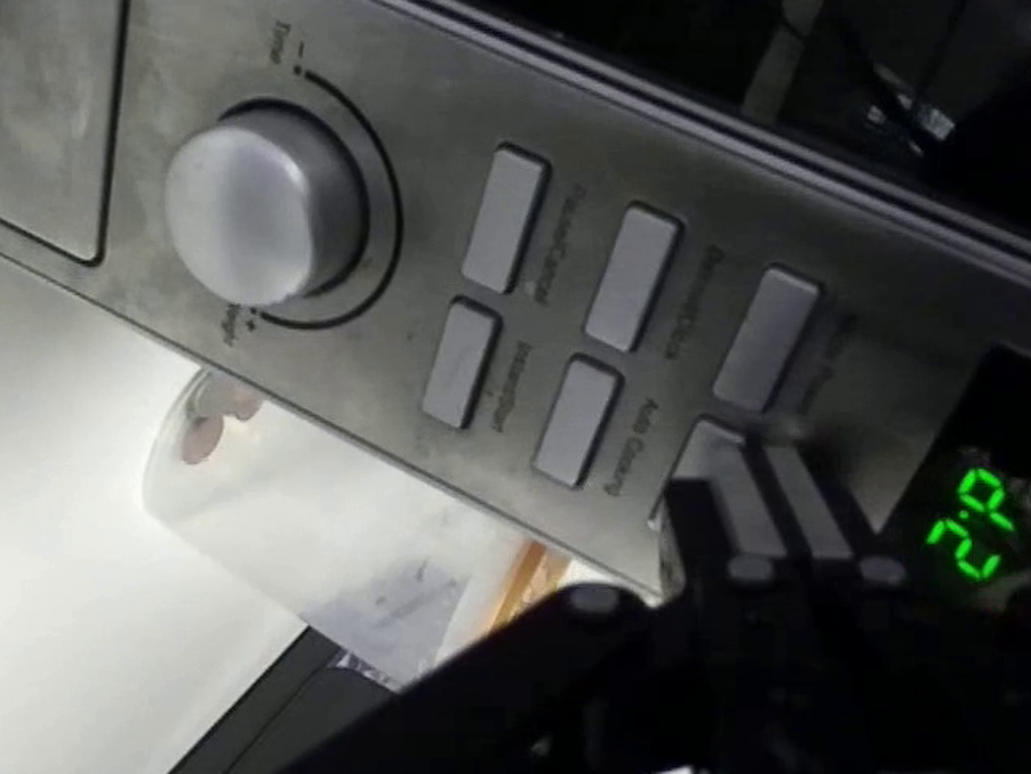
Input: If I want to set a napkin beside the display on the side away from the round knob, which side of the display is that in the image, right or left?
Output: right
Input: Suppose the display is pushed on its left side, camera view. Does it slide toward the round knob?
Output: no
